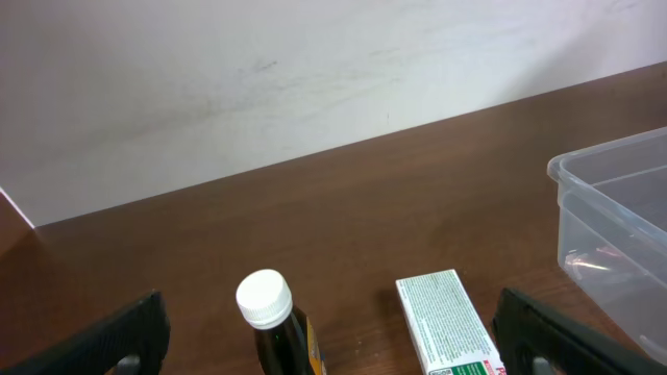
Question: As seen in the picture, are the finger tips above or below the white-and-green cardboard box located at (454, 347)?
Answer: Above.

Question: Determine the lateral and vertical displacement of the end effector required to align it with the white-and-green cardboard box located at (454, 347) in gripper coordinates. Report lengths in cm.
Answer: 8.3 centimeters right, 12.6 centimeters down.

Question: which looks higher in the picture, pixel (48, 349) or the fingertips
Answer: The fingertips.

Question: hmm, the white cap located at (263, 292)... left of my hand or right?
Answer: Left.

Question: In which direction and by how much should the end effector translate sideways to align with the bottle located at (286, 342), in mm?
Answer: 26 millimeters left.

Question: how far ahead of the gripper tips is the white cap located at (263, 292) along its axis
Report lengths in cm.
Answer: 6.1 centimeters.

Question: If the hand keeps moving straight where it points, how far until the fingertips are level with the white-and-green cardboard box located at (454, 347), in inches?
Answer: 3.5 inches.

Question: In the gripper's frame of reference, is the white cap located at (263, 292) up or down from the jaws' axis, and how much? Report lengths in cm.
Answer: 5.2 centimeters down.

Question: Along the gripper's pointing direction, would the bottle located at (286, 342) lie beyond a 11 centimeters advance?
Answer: Nope.

